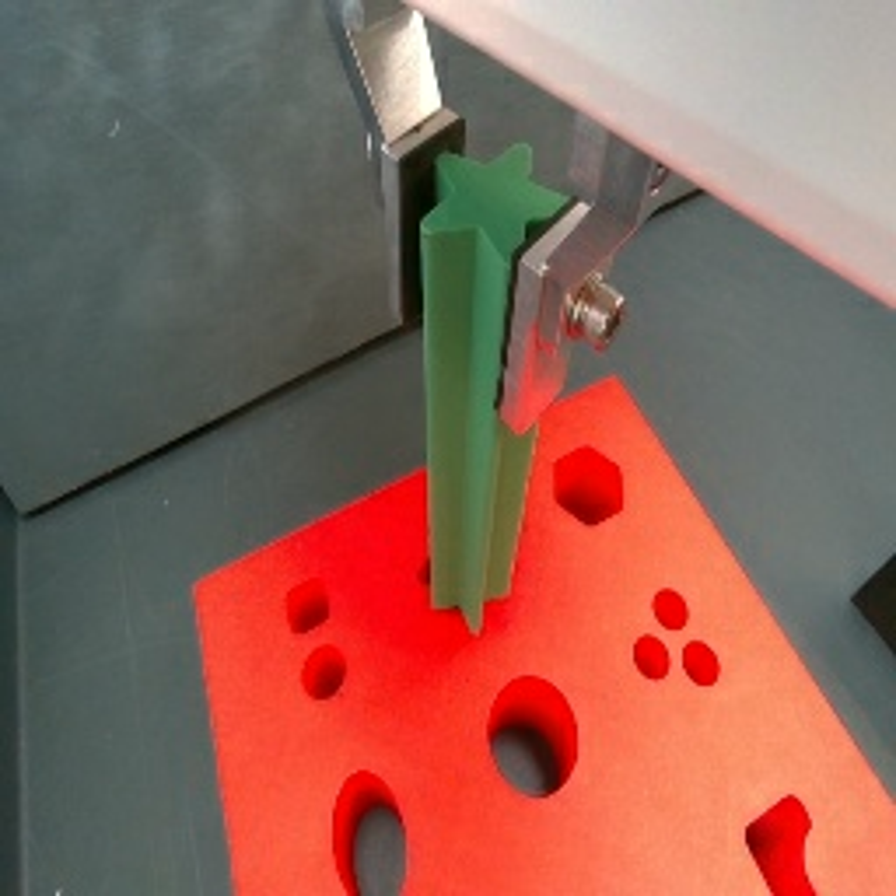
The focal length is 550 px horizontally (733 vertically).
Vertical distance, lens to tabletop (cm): 27.6
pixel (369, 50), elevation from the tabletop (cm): 22.1
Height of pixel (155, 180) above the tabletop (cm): 9.5
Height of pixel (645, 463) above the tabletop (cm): 5.0
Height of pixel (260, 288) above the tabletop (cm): 4.5
